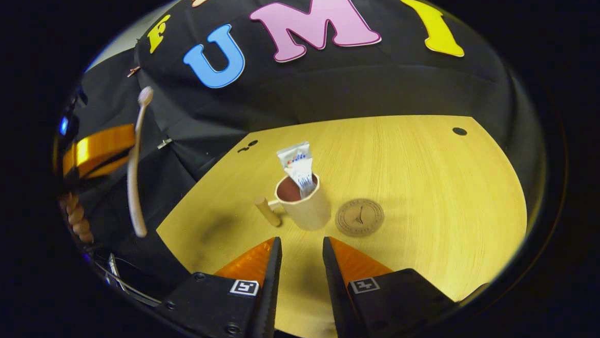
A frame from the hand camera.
Give me the range from the camera to the point at <360, 179>. Tell me briefly.
Answer: About 33.9 centimeters from the camera.
What distance is the coaster at <360, 217> from the camera at? Answer in a sentence.
Answer: It's about 26.2 centimeters away.
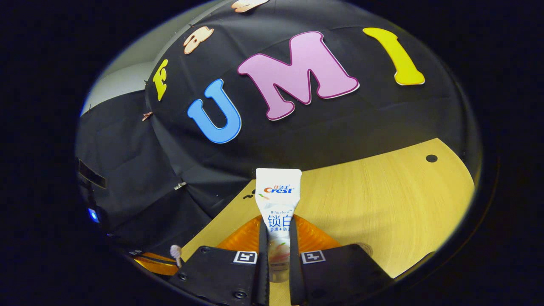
Give me the range from the camera to the point at <228, 201>. Tell me briefly.
Answer: About 82.2 centimeters from the camera.
What distance is the toothpaste at <278, 203> from the camera at? Answer in a sentence.
Answer: It's about 12.2 centimeters away.
